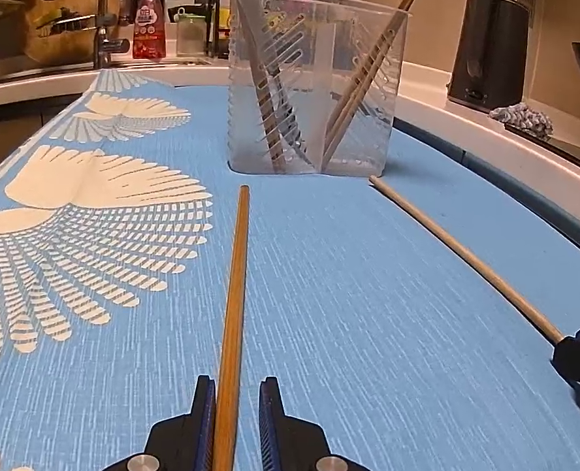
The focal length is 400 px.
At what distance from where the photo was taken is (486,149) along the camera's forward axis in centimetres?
42.7

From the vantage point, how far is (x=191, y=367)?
136mm

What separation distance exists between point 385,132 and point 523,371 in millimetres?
252

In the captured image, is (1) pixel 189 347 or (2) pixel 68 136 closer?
(1) pixel 189 347

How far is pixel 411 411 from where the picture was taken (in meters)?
0.13

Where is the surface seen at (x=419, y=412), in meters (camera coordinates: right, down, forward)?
(0.047, 0.060, 0.126)

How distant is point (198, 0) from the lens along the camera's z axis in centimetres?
119.5

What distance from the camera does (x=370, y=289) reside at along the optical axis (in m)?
0.19

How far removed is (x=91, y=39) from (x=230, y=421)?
1213mm

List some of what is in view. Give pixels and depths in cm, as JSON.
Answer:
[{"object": "black kettle", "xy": [492, 53], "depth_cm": 61.4}, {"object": "blue cloth", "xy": [368, 321], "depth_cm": 17.0}, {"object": "sink tap", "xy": [102, 0], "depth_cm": 92.1}, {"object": "brown chopstick", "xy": [233, 308], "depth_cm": 16.8}]

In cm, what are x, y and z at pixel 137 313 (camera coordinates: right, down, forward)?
(-6.3, 3.2, 15.6)

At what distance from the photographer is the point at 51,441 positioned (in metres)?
0.09

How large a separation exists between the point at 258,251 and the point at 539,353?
0.510ft

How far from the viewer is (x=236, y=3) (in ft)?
0.88

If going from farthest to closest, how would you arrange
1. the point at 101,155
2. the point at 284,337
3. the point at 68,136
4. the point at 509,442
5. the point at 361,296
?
1. the point at 68,136
2. the point at 101,155
3. the point at 361,296
4. the point at 284,337
5. the point at 509,442

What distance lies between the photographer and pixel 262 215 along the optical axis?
256 mm

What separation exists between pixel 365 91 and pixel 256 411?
28.4cm

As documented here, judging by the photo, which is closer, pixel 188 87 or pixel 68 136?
pixel 68 136
